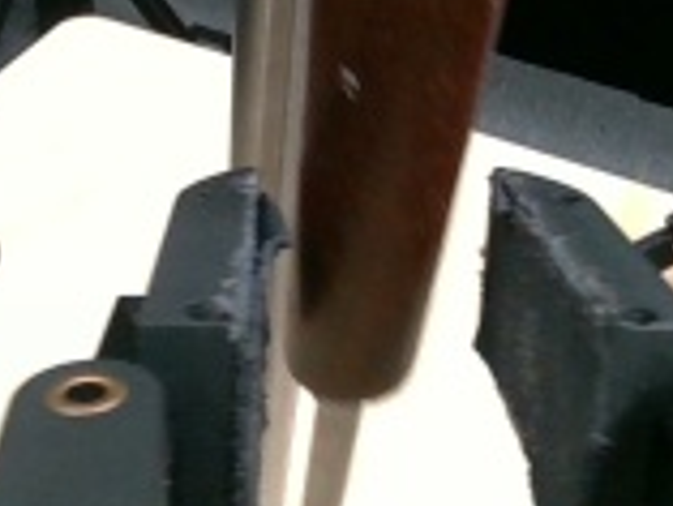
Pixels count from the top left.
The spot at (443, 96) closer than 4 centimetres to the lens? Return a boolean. False
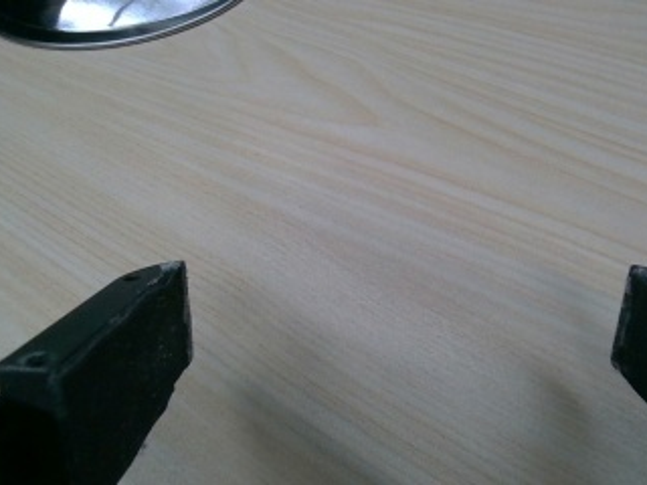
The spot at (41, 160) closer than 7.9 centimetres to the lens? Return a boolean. False
